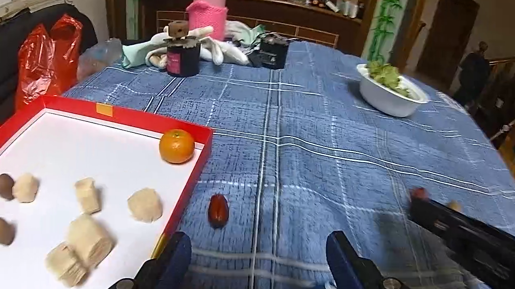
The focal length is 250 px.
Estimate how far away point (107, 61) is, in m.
0.84
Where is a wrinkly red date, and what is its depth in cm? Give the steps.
Pixel: (219, 210)
Edges: (218, 193), (218, 228)
Span in the image = 228 - 193 = 35 px
Actual span ≈ 2.7 cm
Depth = focal length · actual span / span in the image = 250 · 2.7 / 35 = 19.3 cm
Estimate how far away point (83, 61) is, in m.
0.78
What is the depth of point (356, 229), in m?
0.20
